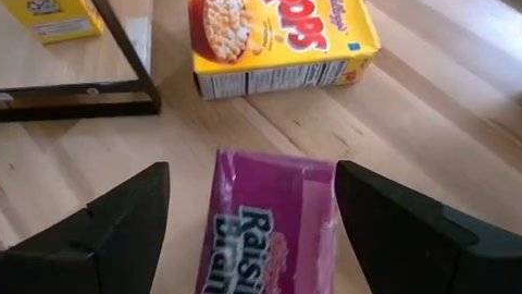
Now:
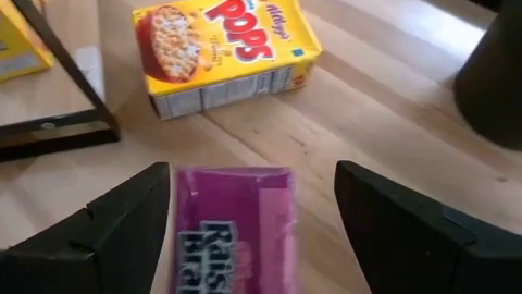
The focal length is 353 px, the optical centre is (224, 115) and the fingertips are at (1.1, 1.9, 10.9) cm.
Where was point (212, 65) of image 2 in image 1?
[261, 50]
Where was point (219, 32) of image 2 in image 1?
[273, 15]
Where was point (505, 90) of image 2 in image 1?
out of view
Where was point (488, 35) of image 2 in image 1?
out of view
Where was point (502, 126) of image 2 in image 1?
out of view
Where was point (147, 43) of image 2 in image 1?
[198, 19]
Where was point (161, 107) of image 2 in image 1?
[204, 86]
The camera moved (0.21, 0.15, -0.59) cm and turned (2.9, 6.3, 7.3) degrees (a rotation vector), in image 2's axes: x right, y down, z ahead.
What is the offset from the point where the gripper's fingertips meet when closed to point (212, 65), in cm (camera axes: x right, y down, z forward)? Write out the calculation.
Same point in image 1: (261, 50)
Lens distortion: small
Without the rotation = (261, 50) rotated by (-2.9, -6.3, -7.3) degrees = (215, 67)
Shift in x = 215 − 212 = 3 px, too small to triangulate
Depth by eye ≈ 23.5 cm
Right of the camera = (x − centre x) × depth / focal length = (212 − 224) × 23.5 / 353 = -0.8 cm
Down from the camera = (y − centre y) × depth / focal length = (65 − 115) × 23.5 / 353 = -3.3 cm
From the fingertips = (right, down, depth) − fingertips = (-0.8, -3.3, 23.5) − (1.1, 1.9, 10.9) = (-1.9, -5.2, 12.6) cm
Would closing now pinch that exact spot? no
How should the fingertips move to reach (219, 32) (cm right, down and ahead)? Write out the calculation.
Same point in image 1: (273, 15)
Lens distortion: small
Without the rotation = (273, 15) rotated by (-2.9, -6.3, -7.3) degrees = (222, 32)
Shift in x = 222 − 219 = 3 px, too small to triangulate
Depth by eye ≈ 24.7 cm
Right of the camera = (x − centre x) × depth / focal length = (219 − 224) × 24.7 / 353 = -0.3 cm
Down from the camera = (y − centre y) × depth / focal length = (32 − 115) × 24.7 / 353 = -5.8 cm
From the fingertips = (right, down, depth) − fingertips = (-0.3, -5.8, 24.7) − (1.1, 1.9, 10.9) = (-1.4, -7.7, 13.8) cm
Would closing now pinch that exact spot? no
